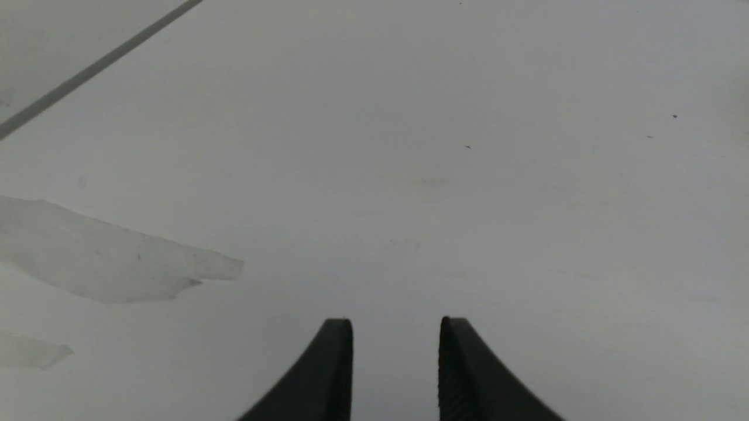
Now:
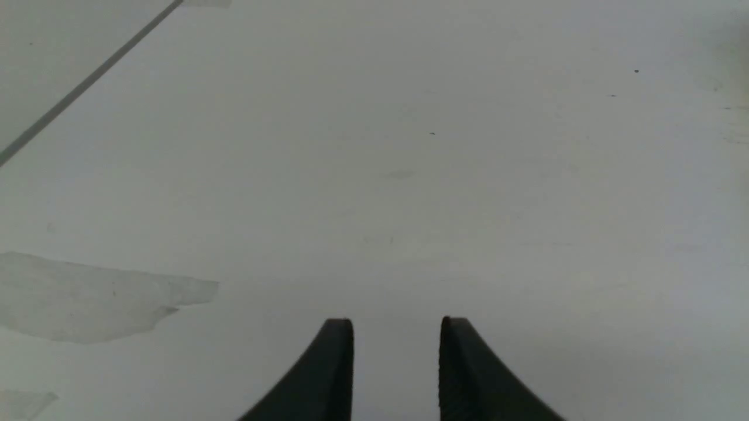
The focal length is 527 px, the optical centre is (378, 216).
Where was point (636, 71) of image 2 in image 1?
[669, 115]
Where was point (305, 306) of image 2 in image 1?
[326, 297]
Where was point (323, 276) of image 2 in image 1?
[345, 271]
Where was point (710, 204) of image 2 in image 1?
[728, 256]
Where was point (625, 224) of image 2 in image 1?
[645, 263]
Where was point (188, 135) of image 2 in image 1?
[225, 111]
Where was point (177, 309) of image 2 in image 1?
[199, 281]
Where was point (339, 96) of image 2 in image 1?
[376, 96]
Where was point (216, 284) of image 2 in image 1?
[240, 263]
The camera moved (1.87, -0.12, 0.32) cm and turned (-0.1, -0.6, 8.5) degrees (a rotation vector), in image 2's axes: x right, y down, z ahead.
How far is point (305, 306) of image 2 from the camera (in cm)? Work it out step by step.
Match in image 1: (326, 297)
Lens distortion: small
Corrected for the turn = (326, 297) rotated by (0.1, 0.6, -8.5) degrees = (344, 302)
Disparity in x = 344 − 305 = 39 px
Pixels from centre = 344 − 378 = -34 px
Depth = (focal length × move right − pixels from centre × move ahead) ÷ disparity = (527 × 1.87 − (-34) × 0.32) ÷ 39 = (985.49 − (-10.88)) ÷ 39 = 996.37 ÷ 39 = 25.5 cm
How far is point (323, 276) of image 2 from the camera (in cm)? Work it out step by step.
Match in image 1: (345, 271)
Lens distortion: small
Corrected for the turn = (345, 271) rotated by (0.1, 0.6, -8.5) degrees = (359, 274)
Disparity in x = 359 − 323 = 36 px
Pixels from centre = 359 − 378 = -19 px
Depth = (focal length × move right − pixels from centre × move ahead) ÷ disparity = (527 × 1.87 − (-19) × 0.32) ÷ 36 = (985.49 − (-6.08)) ÷ 36 = 991.57 ÷ 36 = 27.5 cm
